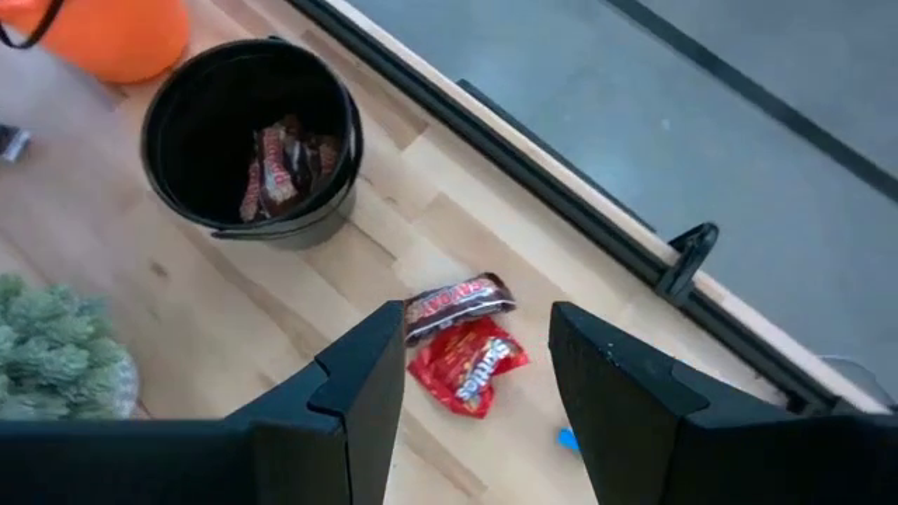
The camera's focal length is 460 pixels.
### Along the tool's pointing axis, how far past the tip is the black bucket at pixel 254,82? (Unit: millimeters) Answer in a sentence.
Ignoring sideways offset, the black bucket at pixel 254,82 is ahead of the fingertips along the gripper's pointing direction by 288mm.

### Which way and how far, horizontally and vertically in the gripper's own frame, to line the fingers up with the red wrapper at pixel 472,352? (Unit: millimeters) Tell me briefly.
Go 9mm right and 153mm down.

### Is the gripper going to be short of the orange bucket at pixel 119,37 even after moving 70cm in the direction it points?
no

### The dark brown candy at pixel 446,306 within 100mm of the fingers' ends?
no

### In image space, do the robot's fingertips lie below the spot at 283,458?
No.

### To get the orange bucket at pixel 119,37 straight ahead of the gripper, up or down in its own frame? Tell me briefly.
It's up.

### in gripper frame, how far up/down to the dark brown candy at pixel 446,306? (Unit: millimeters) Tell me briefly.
Shift 117mm down.

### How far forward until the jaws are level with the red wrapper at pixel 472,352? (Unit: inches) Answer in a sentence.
The forward offset of the red wrapper at pixel 472,352 from the gripper's fingertips along the approach axis is 8.7in.

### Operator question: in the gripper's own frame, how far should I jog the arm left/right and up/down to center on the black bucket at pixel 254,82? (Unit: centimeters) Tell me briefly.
It's 16.4cm left and 5.3cm up.

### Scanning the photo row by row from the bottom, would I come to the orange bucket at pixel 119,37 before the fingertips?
No.

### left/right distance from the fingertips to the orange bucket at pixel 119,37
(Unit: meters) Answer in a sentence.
The left/right gap between the gripper fingers and the orange bucket at pixel 119,37 measures 0.288m left.

